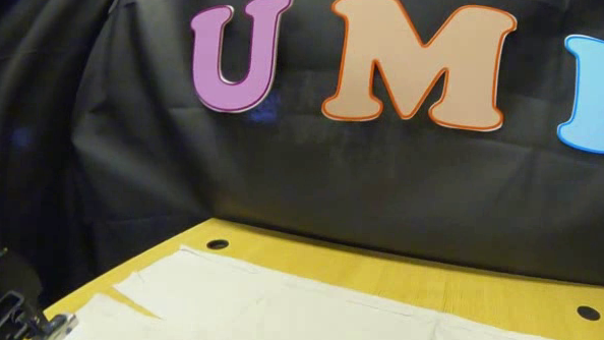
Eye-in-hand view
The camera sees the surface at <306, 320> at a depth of 459 millimeters.
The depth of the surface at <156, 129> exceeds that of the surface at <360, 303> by 284 millimeters.
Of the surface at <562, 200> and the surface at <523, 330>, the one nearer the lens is the surface at <523, 330>.
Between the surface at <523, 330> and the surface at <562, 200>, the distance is 303 millimeters.
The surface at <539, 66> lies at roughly 461 millimeters from the camera.
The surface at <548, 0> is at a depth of 431 millimeters.
